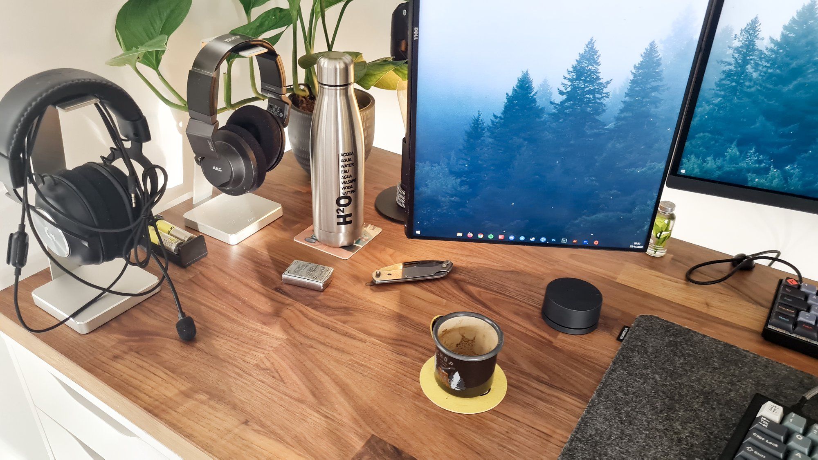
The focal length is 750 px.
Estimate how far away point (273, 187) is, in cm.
108.1
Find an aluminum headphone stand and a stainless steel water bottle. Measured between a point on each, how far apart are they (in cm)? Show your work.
Aluminum headphone stand: at (102, 274), depth: about 84.7 cm
Stainless steel water bottle: at (336, 155), depth: about 87.6 cm
Difference across the image: about 29.6 cm
Depth difference = 87.6 - 84.7 = 2.9 cm
Distance = sqrt(difference across the image^2 + depth difference^2) = sqrt(29.6^2 + 2.9^2) = 29.7 cm
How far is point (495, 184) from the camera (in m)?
0.813
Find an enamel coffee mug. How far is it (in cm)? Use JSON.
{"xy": [465, 353], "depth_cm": 75.3}
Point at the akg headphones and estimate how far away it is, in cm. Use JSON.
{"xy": [244, 127], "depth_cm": 92.1}
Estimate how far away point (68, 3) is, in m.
0.858
